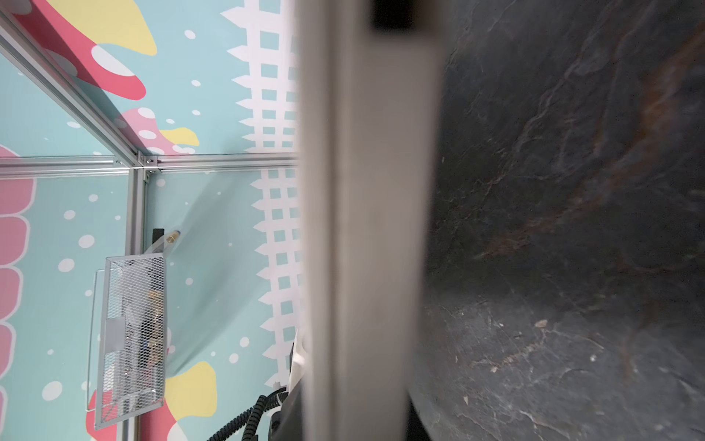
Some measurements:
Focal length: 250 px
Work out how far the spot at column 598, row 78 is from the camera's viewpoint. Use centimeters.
9 centimeters
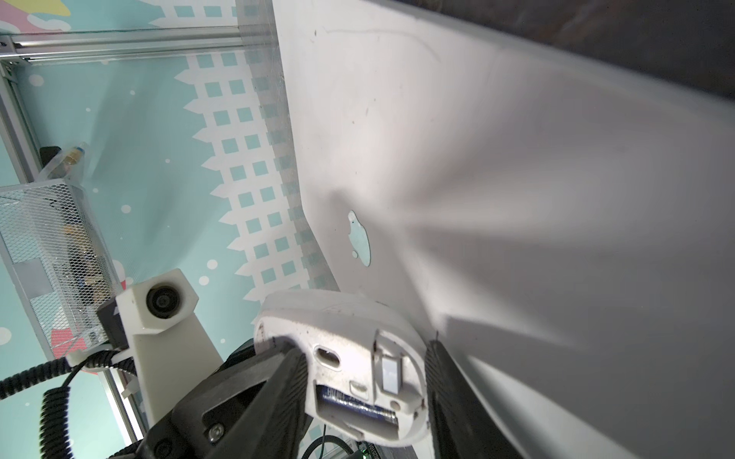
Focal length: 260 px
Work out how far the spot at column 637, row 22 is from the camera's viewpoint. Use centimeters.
4 centimeters
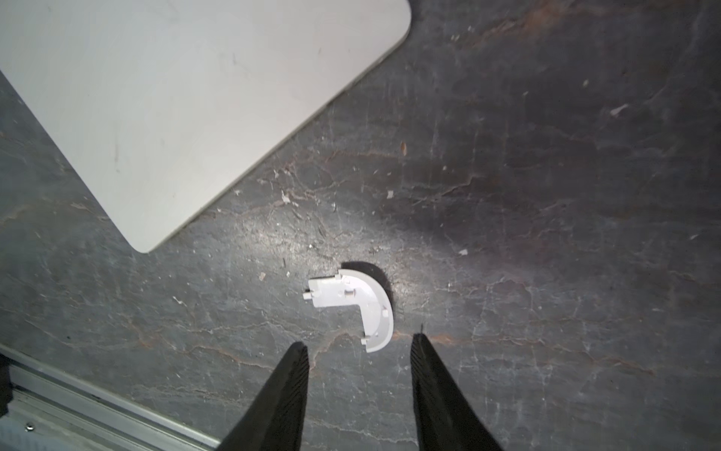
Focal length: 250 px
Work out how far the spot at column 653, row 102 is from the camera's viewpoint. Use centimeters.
12 centimeters
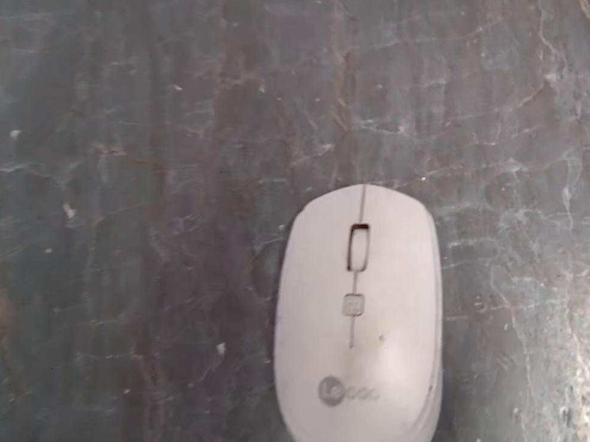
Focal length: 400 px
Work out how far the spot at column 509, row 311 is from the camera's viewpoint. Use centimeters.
14 centimeters
